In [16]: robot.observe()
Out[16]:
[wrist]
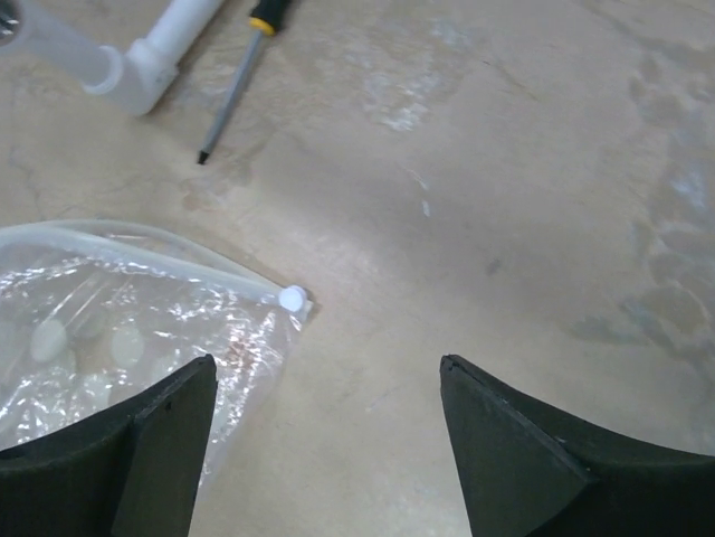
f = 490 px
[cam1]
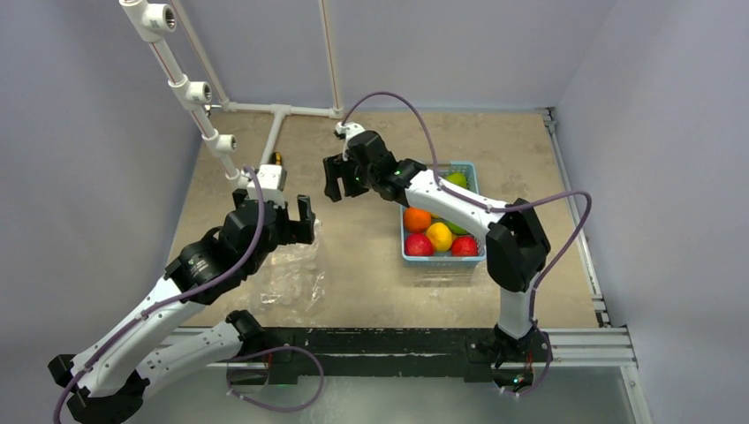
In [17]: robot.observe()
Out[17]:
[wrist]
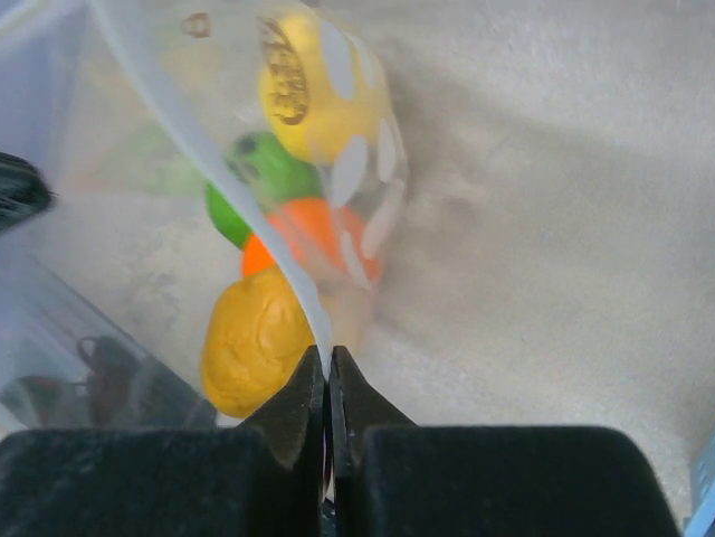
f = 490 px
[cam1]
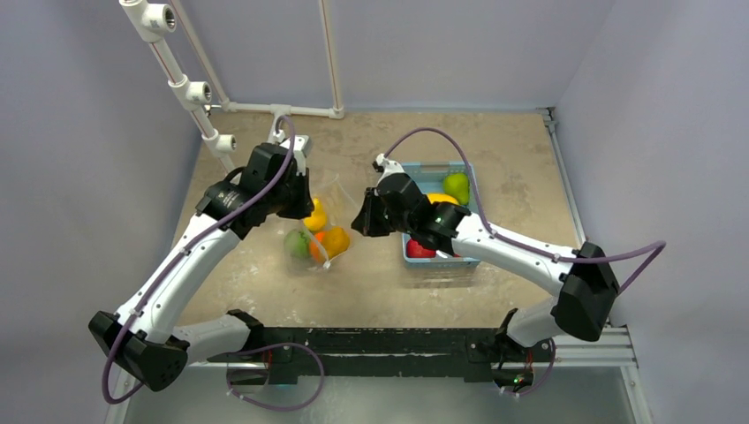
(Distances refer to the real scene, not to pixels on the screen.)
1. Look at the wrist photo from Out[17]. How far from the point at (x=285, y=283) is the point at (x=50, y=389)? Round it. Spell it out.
Thirty-one centimetres
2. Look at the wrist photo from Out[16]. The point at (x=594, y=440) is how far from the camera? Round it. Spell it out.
Eight centimetres
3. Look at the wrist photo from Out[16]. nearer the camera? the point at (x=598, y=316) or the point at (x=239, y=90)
The point at (x=598, y=316)
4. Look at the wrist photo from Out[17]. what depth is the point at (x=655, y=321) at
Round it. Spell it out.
Twenty-six centimetres
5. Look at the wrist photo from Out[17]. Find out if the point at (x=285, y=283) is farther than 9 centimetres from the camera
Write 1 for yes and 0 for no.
1
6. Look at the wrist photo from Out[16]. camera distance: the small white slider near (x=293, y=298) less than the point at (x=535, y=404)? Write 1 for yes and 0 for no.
0
